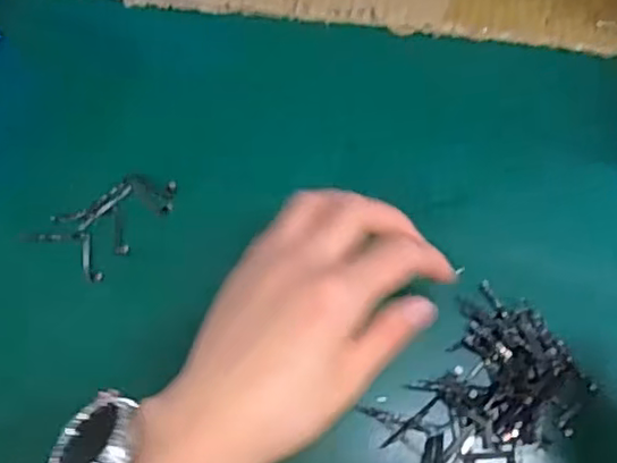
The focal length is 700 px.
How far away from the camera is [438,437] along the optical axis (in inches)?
14.65

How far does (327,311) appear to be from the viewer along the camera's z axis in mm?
305

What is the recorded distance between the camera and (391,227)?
0.34 meters

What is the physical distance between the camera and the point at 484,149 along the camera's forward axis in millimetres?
449

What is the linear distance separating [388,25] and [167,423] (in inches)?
11.73

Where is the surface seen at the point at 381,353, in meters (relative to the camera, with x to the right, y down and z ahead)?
(0.034, 0.056, 0.321)

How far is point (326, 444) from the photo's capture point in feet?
1.21

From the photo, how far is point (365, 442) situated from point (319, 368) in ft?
0.30

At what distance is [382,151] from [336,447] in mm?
190

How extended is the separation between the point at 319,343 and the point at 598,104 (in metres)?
0.27

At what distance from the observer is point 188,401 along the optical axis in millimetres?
304

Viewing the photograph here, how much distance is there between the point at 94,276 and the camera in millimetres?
419

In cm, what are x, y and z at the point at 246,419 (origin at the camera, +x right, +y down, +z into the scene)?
(-2.6, 7.9, 29.4)

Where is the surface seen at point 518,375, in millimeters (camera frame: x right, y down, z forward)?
(115, 78, 380)

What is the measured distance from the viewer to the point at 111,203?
1.416ft

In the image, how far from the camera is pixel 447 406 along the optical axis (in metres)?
0.38

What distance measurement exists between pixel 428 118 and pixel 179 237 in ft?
0.58

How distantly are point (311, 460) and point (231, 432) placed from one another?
0.09m
